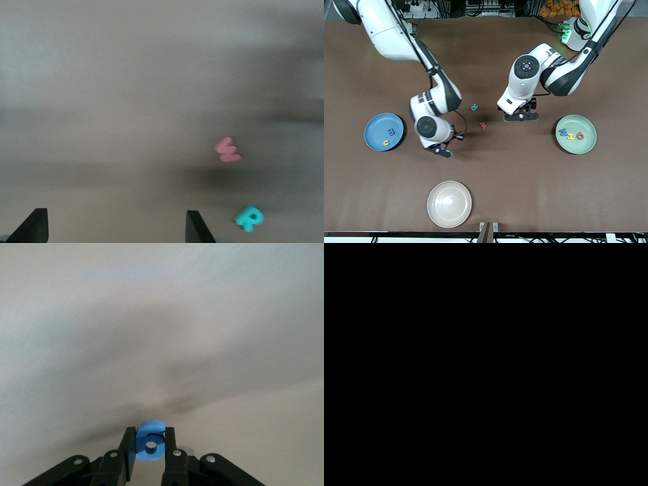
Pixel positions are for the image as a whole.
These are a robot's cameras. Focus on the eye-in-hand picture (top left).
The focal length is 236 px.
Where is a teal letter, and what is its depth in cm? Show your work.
Location: (249, 217)
Edges: (240, 226), (258, 210)
Apparent size = √((258 − 240)² + (226 − 210)²) = 24 px
Actual size ≈ 3.4 cm
Depth = focal length × actual size / apparent size = 236 × 3.4 / 24 = 33.4 cm
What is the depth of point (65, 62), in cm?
30.5
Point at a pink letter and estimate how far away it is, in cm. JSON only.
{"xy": [228, 150], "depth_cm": 32.0}
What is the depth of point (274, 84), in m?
0.305
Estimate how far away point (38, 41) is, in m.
0.302
